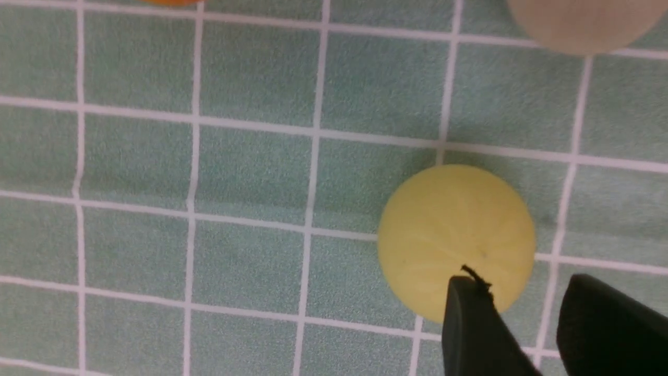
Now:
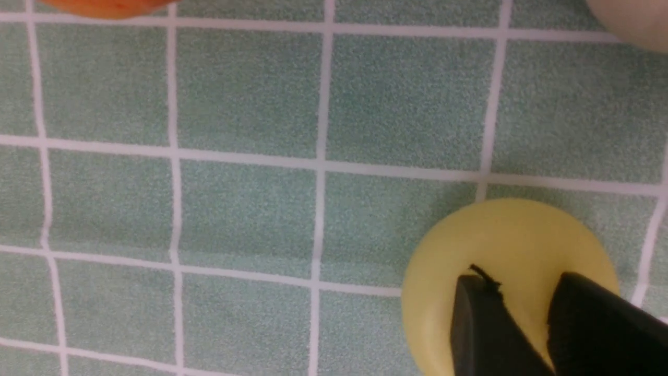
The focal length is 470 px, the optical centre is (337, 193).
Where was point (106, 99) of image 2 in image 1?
[140, 73]
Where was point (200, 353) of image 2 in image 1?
[206, 290]
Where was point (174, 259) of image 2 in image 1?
[190, 208]
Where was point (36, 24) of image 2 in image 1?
[85, 11]
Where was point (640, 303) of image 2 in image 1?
[559, 245]
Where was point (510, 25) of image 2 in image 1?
[460, 31]
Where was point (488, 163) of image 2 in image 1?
[444, 134]
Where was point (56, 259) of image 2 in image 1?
[84, 207]
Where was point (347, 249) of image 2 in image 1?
[333, 201]
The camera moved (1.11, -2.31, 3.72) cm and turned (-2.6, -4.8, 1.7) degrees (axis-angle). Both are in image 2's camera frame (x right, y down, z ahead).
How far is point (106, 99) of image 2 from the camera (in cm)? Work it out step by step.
In image 1: (140, 73)
Lens distortion: small
With the camera's turn undone = (140, 73) rotated by (2.6, 4.8, -1.7) degrees = (179, 59)
Shift in x = 179 − 106 = 73 px
Pixels from centre = 179 − 337 = -158 px
Depth = (focal length × move right − pixels from centre × move ahead) / shift = (470 × 1.11 − (-158) × 3.72) / 73 = (521.7 − (-587.76)) / 73 = 1109.46 / 73 = 15.2 cm
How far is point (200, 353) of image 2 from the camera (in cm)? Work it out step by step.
In image 1: (206, 290)
Lens distortion: small
With the camera's turn undone = (206, 290) rotated by (2.6, 4.8, -1.7) degrees = (251, 269)
Shift in y = 269 − 353 = -84 px
Pixels from centre = 269 − 193 = 76 px
Depth = (focal length × move down − pixels from centre × move ahead) / shift = (470 × (-2.31) − 76 × 3.72) / (-84) = (-1085.7 − 282.72) / (-84) = -1368.42 / (-84) = 16.3 cm
